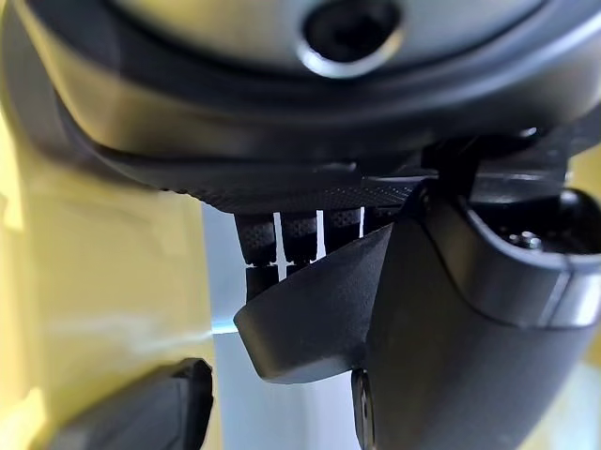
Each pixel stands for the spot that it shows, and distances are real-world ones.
If I drew a straight line from pixel 33,211 to pixel 144,214, how long would it be? Tell me briefly. The Euclidean distance from pixel 33,211 to pixel 144,214 measures 2.8 centimeters.
Camera-to-pixel 144,214 range? Tell me briefly. The distance between the lens and pixel 144,214 is 9.1 centimeters.
What is the distance between the camera and pixel 33,211? Tell me briefly. The scene depth at pixel 33,211 is 6.4 centimeters.
How far is pixel 173,184 from me, looking through this camera? Use a full sentence. The estimated depth of pixel 173,184 from the camera is 6.9 centimeters.
Pixel 100,429: less than 14 centimeters from camera? (Y/N) Y
Length of the straight line joining pixel 341,334 and pixel 499,306? Tell me briefly. Straight-line distance, pixel 341,334 to pixel 499,306: 6.0 centimeters.
